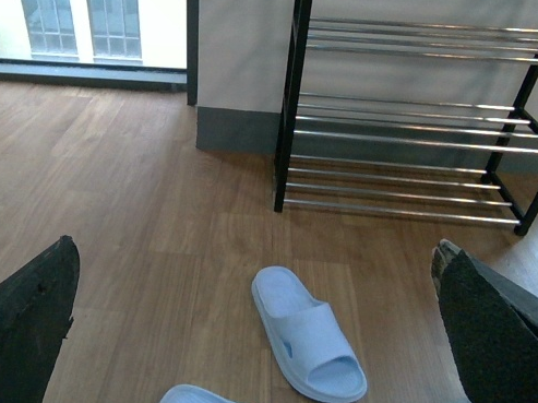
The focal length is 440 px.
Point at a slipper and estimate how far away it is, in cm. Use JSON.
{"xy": [305, 333], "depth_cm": 60.3}
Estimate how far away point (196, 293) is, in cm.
70.9
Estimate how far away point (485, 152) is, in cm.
97.8
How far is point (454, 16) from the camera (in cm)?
80.2
